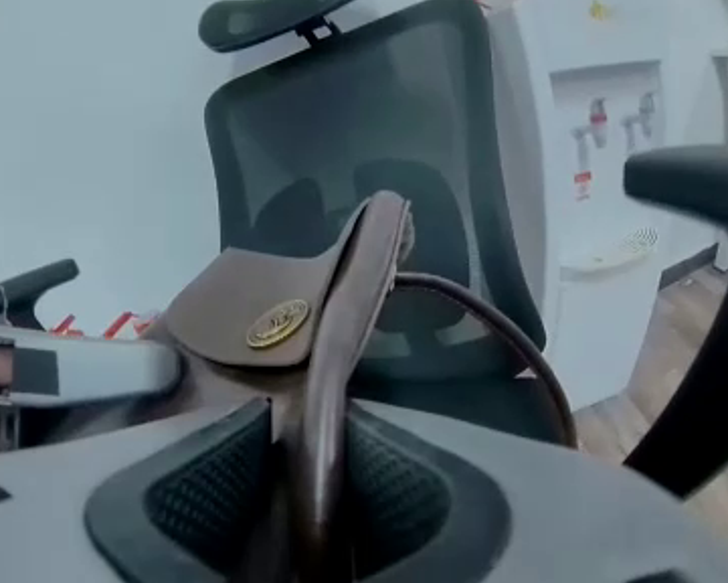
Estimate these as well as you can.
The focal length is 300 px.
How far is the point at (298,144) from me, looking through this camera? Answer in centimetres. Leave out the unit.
44.6
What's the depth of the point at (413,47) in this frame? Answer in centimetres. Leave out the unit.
38.9
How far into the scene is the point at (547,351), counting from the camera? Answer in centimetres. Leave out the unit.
57.0
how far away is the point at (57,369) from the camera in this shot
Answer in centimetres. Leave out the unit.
8.6
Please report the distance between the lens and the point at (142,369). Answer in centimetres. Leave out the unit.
11.6
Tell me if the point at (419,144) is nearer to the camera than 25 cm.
No.
